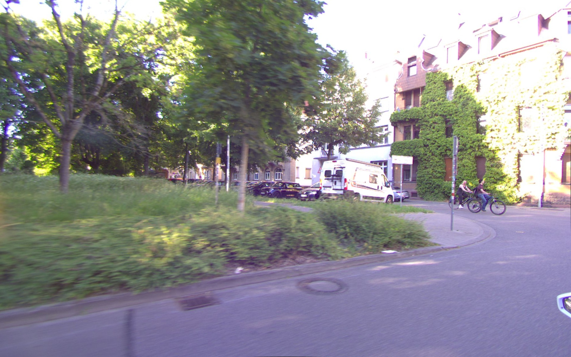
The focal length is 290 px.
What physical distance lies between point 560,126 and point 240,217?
81.6 feet

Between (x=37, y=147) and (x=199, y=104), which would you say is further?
(x=37, y=147)

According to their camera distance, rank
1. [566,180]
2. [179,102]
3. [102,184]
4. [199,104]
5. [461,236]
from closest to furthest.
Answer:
[199,104]
[179,102]
[461,236]
[102,184]
[566,180]

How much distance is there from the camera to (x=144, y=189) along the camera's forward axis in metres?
11.5

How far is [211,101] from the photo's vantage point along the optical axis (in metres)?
4.71

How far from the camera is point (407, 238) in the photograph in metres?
6.70

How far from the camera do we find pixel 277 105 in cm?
566

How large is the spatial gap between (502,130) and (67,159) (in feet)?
92.3

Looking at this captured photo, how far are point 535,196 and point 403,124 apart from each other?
12.6 m

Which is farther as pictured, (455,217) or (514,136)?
(514,136)

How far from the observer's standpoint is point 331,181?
653 inches

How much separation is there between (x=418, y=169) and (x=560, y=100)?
1085 centimetres

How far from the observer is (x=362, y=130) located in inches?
892

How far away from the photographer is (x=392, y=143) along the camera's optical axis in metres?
29.5

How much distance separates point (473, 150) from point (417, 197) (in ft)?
20.4

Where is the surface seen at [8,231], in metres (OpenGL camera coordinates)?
(-3.69, -0.64, -3.87)

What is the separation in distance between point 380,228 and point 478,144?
22.6 metres

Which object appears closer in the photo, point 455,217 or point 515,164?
point 455,217

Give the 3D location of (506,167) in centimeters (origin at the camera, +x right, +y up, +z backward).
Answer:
(1681, 101, -2244)

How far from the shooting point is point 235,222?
494cm

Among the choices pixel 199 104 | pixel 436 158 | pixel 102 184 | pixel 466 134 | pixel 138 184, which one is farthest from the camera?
pixel 436 158

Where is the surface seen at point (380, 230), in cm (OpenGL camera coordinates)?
(204, -104, -644)

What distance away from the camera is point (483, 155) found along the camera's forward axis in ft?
78.5
